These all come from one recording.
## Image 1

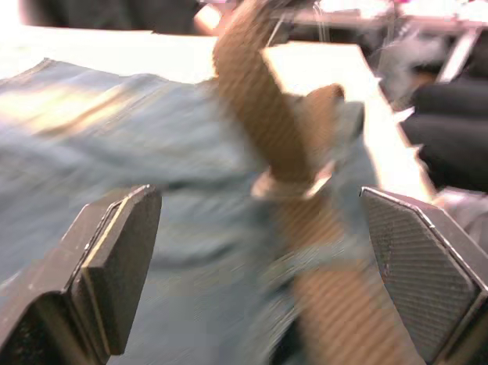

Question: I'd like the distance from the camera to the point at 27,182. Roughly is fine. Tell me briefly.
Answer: 22 cm or so.

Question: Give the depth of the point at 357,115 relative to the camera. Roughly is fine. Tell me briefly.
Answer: Looks like 28 cm.

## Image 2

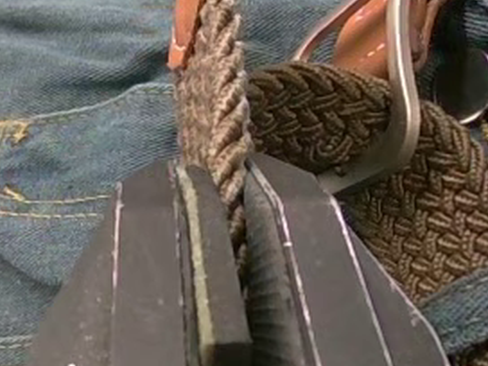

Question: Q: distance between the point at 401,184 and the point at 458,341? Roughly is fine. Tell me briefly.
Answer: That's roughly 3 cm.

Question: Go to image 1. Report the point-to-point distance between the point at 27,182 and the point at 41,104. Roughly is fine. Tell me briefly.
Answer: It comes to 15 cm.

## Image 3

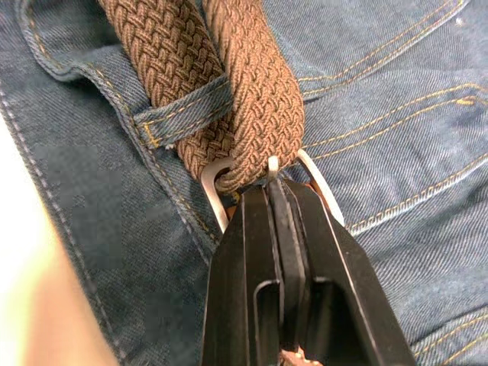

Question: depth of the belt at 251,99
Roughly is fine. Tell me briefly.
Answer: Approximately 9 cm.

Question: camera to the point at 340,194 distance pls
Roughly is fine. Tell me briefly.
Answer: Approximately 12 cm.

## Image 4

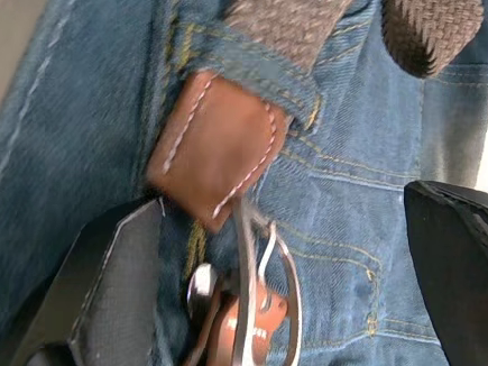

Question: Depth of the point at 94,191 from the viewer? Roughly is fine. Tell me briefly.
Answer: It's 9 cm away.

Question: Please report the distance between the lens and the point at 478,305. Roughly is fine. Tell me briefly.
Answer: Close to 7 cm.

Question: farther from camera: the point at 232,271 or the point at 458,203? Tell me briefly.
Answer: That's the point at 232,271.

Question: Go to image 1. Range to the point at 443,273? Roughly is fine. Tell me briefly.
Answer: Close to 7 cm.

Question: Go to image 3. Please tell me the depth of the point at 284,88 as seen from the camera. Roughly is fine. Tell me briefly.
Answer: 9 cm, roughly.

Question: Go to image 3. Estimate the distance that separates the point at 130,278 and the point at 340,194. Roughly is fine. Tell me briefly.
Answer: Approximately 8 cm.

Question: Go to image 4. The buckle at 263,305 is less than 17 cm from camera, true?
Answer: yes

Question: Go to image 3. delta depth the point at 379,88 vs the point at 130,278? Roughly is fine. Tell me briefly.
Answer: 5 cm, approximately.

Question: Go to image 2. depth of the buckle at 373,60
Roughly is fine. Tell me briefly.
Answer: The camera is 14 cm from the buckle at 373,60.

